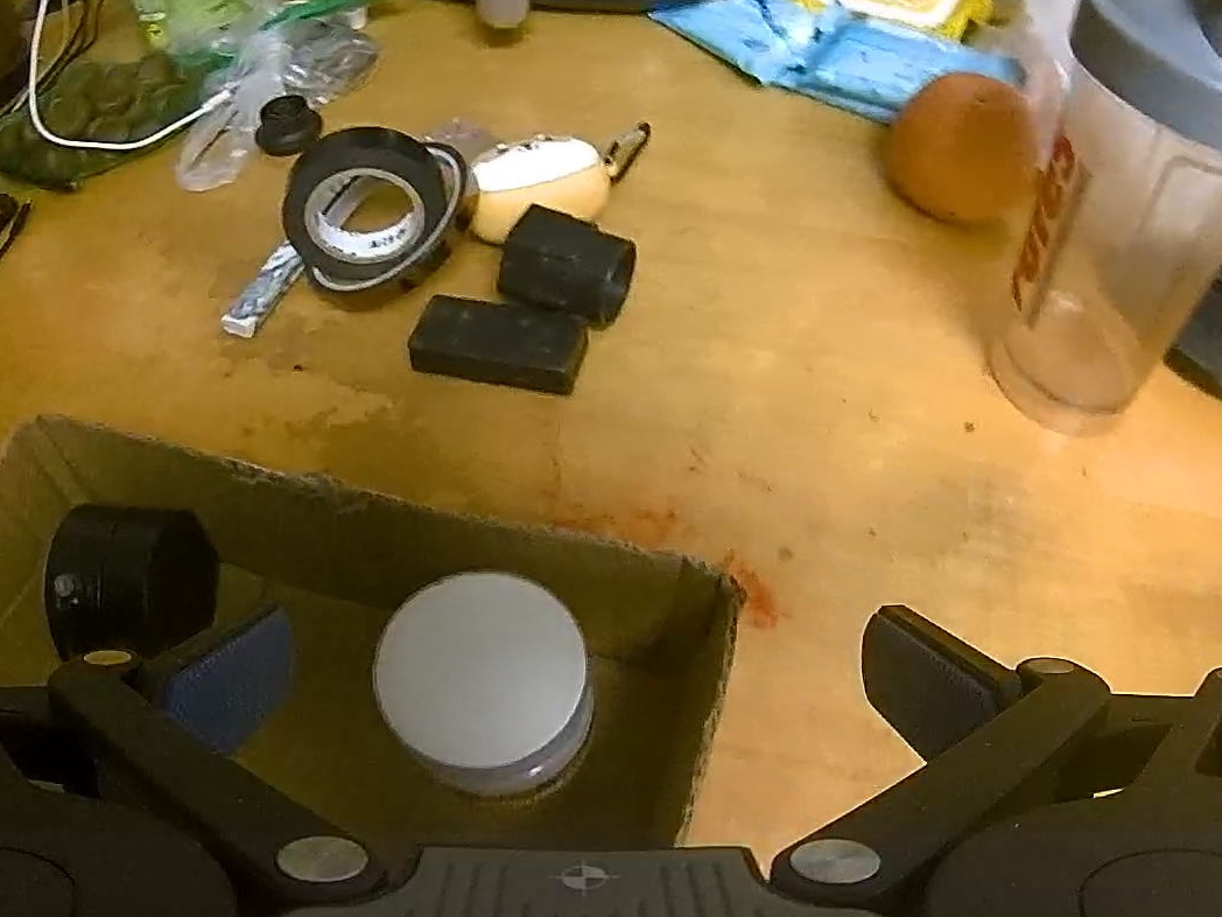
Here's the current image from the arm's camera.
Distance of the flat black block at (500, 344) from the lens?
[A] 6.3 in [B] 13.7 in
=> [B] 13.7 in
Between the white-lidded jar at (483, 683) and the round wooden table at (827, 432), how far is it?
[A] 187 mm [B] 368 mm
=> [A] 187 mm
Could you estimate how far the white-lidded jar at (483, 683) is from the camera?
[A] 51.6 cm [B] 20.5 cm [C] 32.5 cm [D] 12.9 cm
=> [B] 20.5 cm
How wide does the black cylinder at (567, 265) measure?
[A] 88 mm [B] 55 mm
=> [B] 55 mm
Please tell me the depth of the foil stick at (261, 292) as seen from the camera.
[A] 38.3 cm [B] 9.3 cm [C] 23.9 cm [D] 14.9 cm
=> [A] 38.3 cm
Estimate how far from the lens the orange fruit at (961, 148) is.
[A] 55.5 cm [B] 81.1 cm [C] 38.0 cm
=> [C] 38.0 cm
